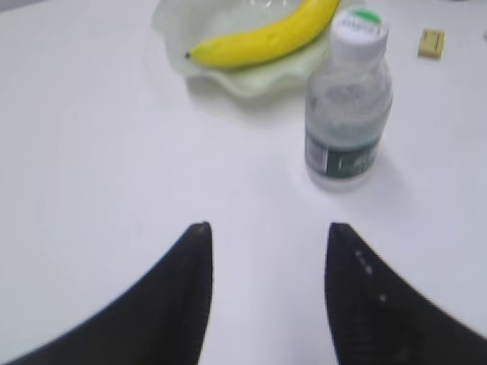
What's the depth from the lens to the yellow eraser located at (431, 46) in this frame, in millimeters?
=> 438 mm
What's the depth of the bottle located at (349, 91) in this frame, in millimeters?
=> 266 mm
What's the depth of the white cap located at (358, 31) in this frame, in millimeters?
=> 240 mm
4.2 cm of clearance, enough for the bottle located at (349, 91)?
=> no
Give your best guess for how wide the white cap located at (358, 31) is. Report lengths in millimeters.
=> 30 mm
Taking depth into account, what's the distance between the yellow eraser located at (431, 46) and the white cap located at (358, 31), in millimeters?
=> 233 mm
